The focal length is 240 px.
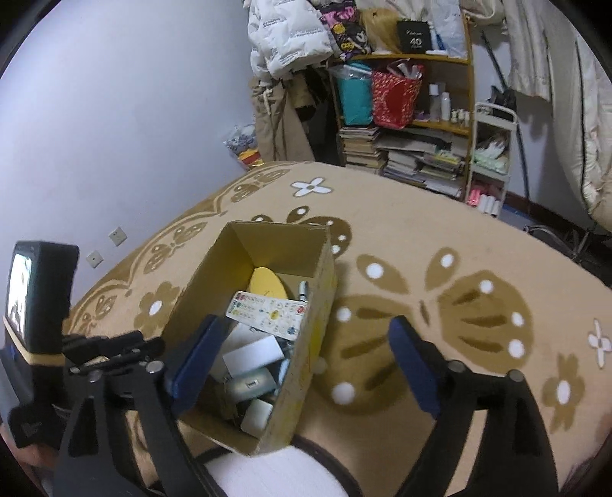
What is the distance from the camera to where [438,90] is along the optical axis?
0.730 metres

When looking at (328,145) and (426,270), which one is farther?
(328,145)

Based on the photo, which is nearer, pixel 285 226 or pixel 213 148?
pixel 285 226

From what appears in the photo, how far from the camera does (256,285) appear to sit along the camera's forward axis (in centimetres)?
34.1

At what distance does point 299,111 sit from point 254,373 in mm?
1280

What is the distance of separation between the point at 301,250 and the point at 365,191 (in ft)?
0.862

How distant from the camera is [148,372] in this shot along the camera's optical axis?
0.219ft

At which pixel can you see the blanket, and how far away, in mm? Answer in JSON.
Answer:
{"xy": [440, 236], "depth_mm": 357}

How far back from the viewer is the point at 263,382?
0.213m

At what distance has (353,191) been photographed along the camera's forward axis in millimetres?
498

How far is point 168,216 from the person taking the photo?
1.209m

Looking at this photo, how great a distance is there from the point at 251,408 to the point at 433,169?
3.873 feet

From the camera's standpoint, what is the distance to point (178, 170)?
1147 millimetres

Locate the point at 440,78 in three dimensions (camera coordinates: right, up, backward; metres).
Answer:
(0.632, 0.821, -0.738)

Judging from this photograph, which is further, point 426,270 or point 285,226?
point 426,270

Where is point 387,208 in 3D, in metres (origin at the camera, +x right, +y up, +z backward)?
(0.162, 0.090, -0.438)

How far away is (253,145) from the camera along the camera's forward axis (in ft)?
4.164

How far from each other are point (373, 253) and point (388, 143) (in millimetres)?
930
